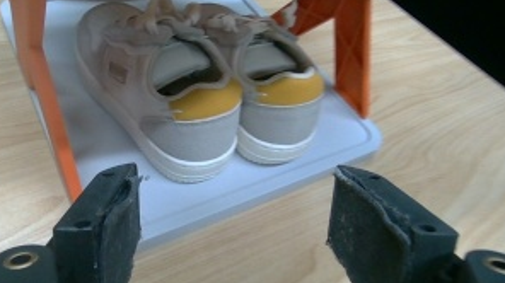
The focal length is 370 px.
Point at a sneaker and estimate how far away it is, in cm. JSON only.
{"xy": [161, 80], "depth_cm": 21.3}
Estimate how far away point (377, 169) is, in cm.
29.1
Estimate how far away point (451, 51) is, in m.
0.425
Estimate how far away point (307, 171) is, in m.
0.264
